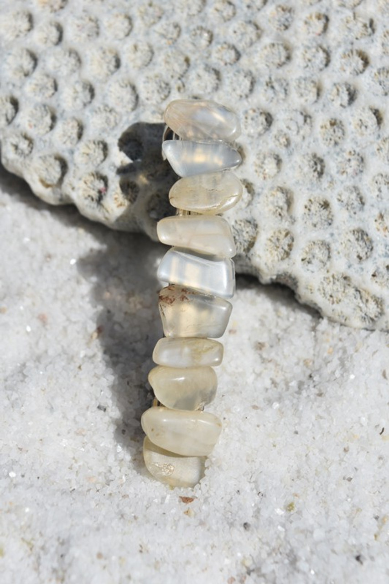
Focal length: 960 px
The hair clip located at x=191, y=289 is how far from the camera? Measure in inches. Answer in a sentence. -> The hair clip located at x=191, y=289 is at a depth of 4.8in.
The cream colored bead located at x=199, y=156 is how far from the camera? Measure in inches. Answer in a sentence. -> The cream colored bead located at x=199, y=156 is at a depth of 4.9in.
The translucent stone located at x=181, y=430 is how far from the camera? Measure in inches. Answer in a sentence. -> The translucent stone located at x=181, y=430 is at a depth of 4.6in.
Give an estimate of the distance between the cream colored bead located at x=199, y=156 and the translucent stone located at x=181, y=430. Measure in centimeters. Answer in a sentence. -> The direct distance between the cream colored bead located at x=199, y=156 and the translucent stone located at x=181, y=430 works out to 3.6cm.
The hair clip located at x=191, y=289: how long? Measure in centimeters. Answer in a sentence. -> Tip to tip, the hair clip located at x=191, y=289 measures about 4.9cm.
